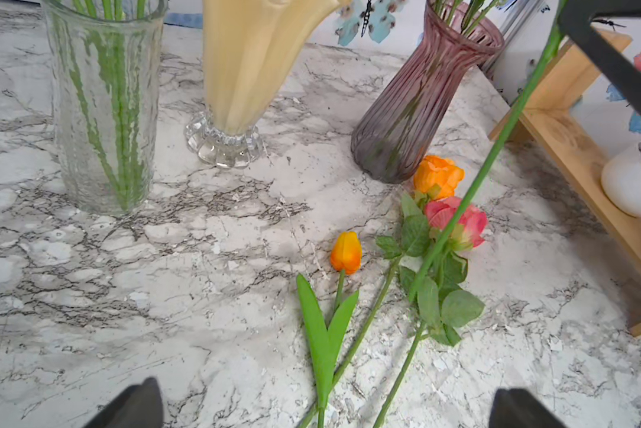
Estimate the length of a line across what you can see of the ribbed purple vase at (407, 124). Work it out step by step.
Actual span: about 20.0 cm
Edges: (377, 179), (459, 32)
Span in pixels = sqrt((459 - 377)^2 + (179 - 32)^2) = 168 px
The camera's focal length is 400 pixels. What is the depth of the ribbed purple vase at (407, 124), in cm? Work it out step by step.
Distance = focal length * actual span / span in pixels = 400 * 20.0 / 168 = 47.6 cm
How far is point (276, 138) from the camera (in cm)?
52.3
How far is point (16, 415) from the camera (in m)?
0.270
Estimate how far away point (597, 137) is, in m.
0.768
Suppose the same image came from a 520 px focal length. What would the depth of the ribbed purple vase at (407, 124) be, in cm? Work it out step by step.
Distance = focal length * actual span / span in pixels = 520 * 20.0 / 168 = 61.9 cm
